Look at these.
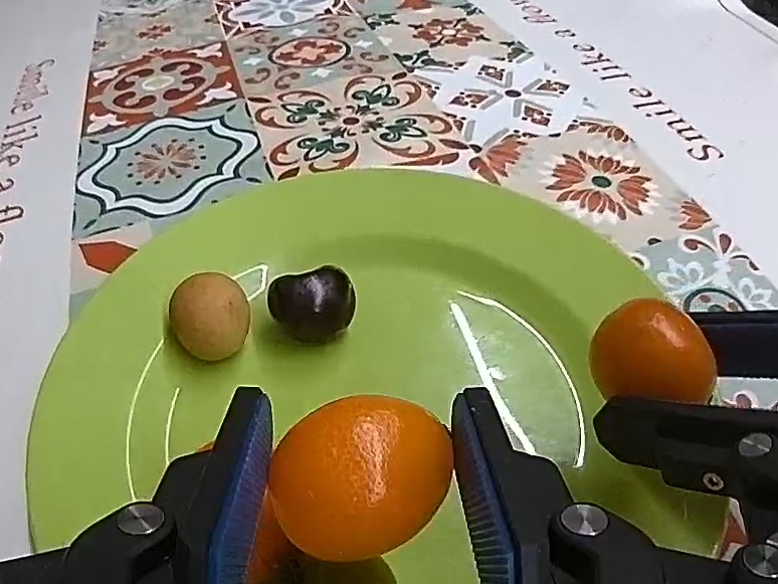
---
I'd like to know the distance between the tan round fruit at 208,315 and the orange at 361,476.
10.5 cm
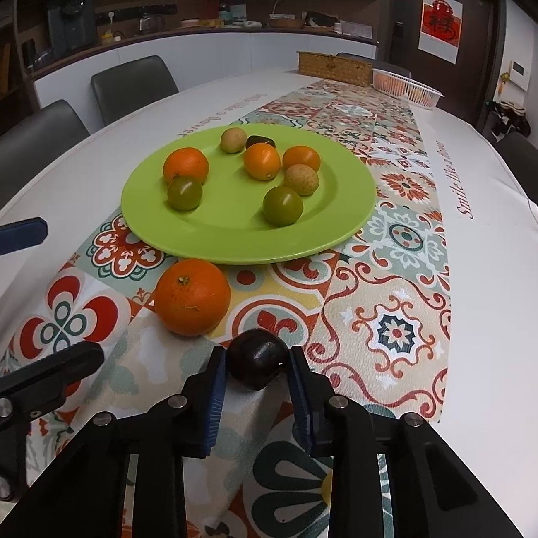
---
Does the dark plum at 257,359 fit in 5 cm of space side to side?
Yes
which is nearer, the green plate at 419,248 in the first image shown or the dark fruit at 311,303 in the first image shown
The dark fruit
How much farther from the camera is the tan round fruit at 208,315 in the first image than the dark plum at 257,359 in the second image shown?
8.9 cm
